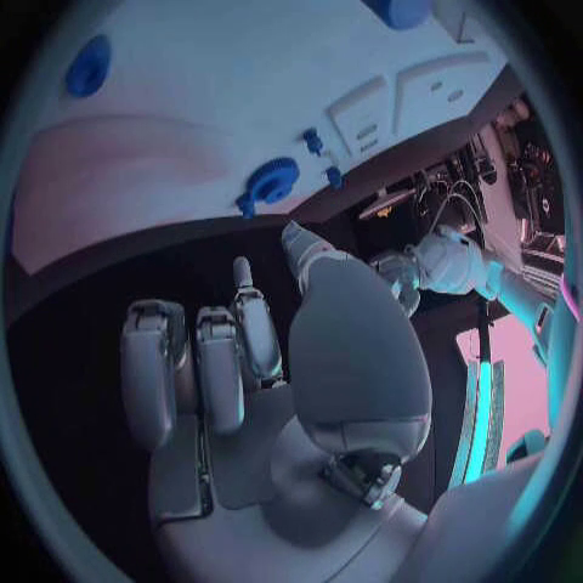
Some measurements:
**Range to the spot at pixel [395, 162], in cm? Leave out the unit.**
27.2

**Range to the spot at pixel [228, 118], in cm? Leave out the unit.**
7.6

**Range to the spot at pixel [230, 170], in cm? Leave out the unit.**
12.6

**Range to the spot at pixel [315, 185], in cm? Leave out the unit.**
25.3

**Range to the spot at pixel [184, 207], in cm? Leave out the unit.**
13.5

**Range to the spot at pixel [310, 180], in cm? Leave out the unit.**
22.9

